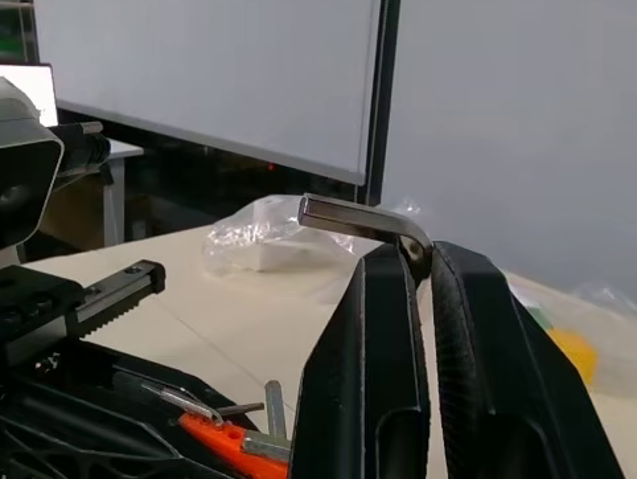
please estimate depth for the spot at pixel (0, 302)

14 centimeters.

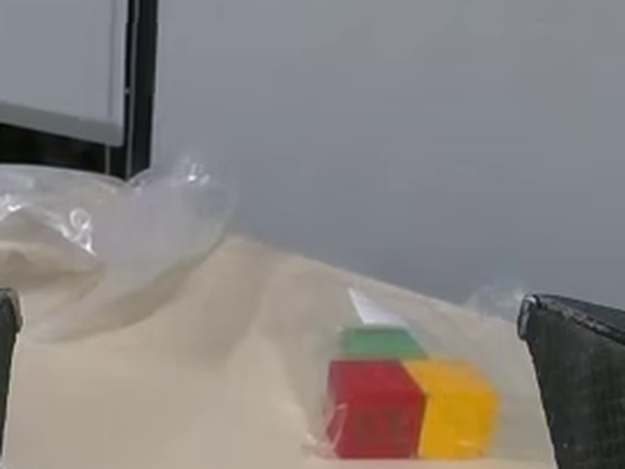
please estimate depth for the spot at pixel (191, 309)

62 centimeters.

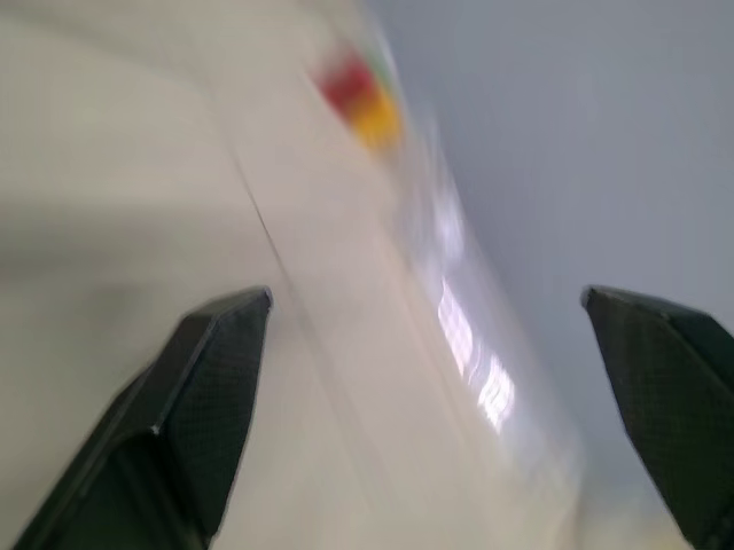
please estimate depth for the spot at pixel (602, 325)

10 centimeters.

